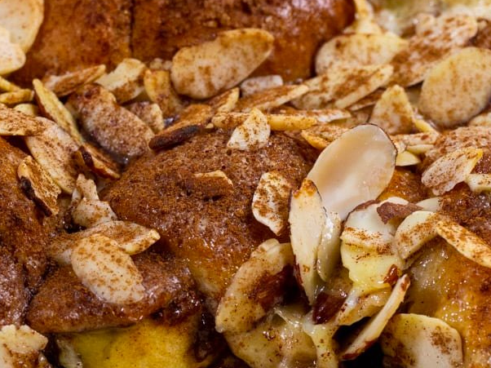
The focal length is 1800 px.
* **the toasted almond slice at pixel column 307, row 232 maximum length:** 0.024 m
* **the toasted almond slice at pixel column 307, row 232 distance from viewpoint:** 0.346 m
